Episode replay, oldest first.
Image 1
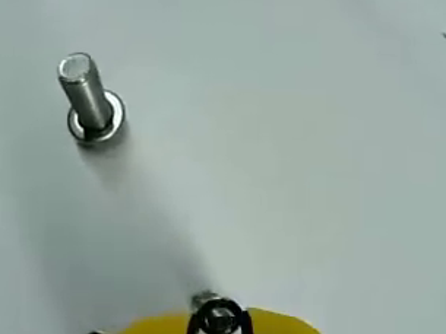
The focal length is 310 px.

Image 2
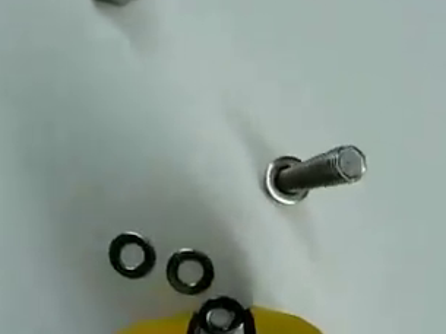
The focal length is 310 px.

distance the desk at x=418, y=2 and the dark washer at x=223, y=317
219 millimeters
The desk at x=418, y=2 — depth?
153 millimeters
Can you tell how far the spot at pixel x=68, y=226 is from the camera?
120 millimeters
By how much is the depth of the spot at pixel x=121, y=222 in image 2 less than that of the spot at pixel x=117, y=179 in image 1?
57 millimeters
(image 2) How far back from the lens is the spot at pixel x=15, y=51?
127 millimeters
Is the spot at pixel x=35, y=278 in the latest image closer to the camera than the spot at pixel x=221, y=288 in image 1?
yes
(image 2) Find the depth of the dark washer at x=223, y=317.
121 millimeters
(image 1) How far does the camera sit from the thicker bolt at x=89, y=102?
145 millimeters
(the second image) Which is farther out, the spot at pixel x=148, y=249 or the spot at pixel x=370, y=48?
the spot at pixel x=370, y=48
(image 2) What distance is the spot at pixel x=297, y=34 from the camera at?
140 millimeters
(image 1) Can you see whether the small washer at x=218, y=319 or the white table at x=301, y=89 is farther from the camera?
the white table
